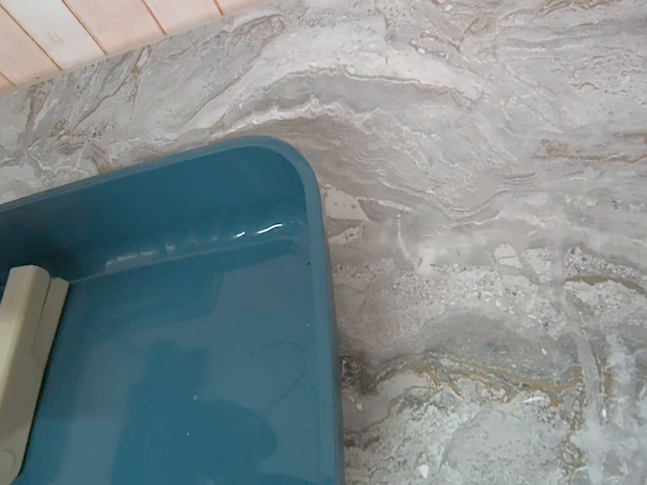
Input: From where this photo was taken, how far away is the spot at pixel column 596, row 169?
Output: About 27.7 cm from the camera.
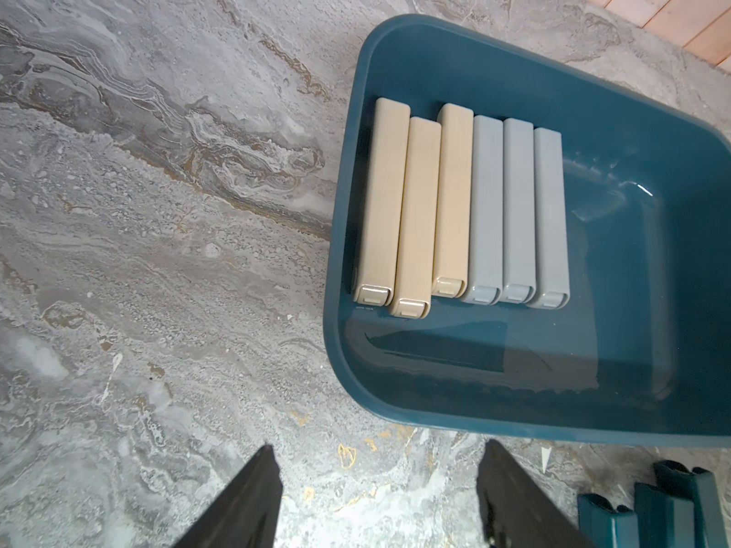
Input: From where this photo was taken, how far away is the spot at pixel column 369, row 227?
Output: About 20.9 cm from the camera.
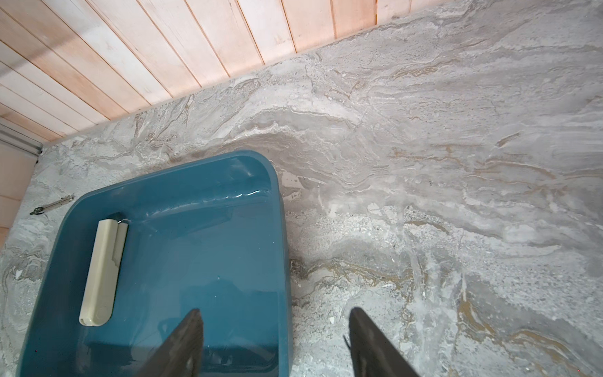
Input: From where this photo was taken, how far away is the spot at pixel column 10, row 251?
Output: About 45.0 cm from the camera.
